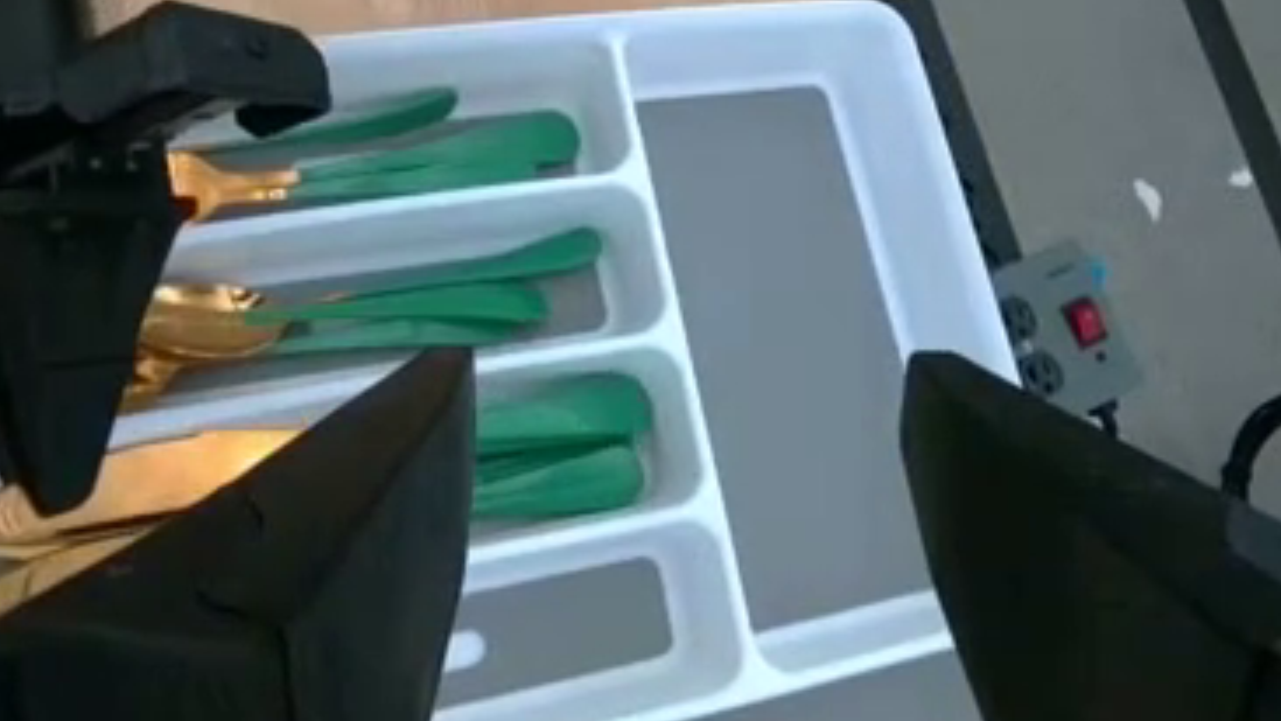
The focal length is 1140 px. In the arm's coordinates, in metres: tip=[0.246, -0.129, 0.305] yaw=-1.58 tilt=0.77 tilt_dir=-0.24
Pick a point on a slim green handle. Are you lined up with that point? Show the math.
Slim green handle: at (568, 250)
Where the gripper would land if lowered vertically: (419, 584)
Offset right in the picture ≈ 0.046 m
Offset up in the picture ≈ 0.119 m
Picture right, in the arm's axes = (cos(yaw), sin(yaw)) = (cos(-1.58), sin(-1.58)) = (-0.009, -1.000)
Picture up, in the arm's axes = (-sin(yaw), cos(yaw)) = (1.000, -0.009)
Move = offset right * picture right + offset up * picture up = 0.046 * (-0.009, -1.000) + 0.119 * (1.000, -0.009) = (0.119, -0.047) m
Goal = tip + move = (0.246, -0.129) + (0.119, -0.047) = (0.365, -0.176) m
Distance to move = sqrt(0.119^2 + (-0.047)^2) = 0.128 m
Lined up (within 0.02 m)? 0.128 >= 0.02, so no
